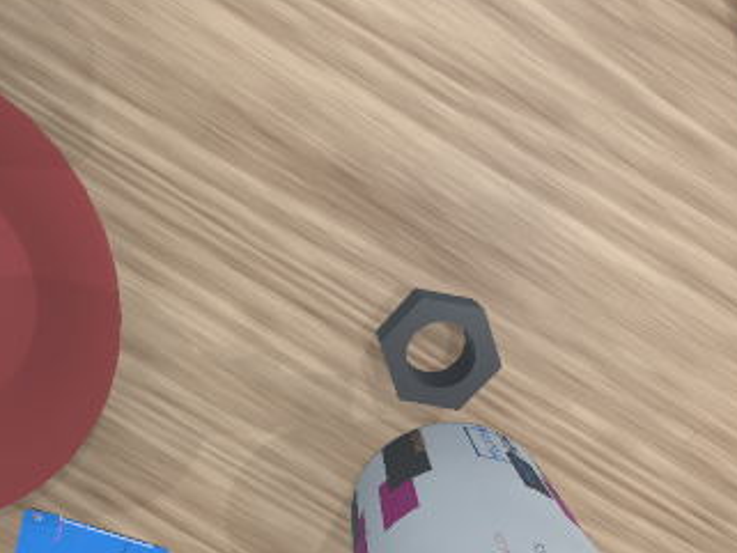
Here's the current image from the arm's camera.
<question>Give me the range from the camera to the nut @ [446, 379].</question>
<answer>Somewhere near 8.3 inches.</answer>
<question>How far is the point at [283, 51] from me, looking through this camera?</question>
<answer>Its depth is about 8.0 inches.</answer>
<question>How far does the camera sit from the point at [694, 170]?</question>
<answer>That's 8.5 inches.</answer>
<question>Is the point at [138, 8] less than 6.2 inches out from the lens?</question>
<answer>no</answer>
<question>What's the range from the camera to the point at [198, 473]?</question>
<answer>That's 8.8 inches.</answer>
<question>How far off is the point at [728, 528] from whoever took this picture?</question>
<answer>That's 9.3 inches.</answer>
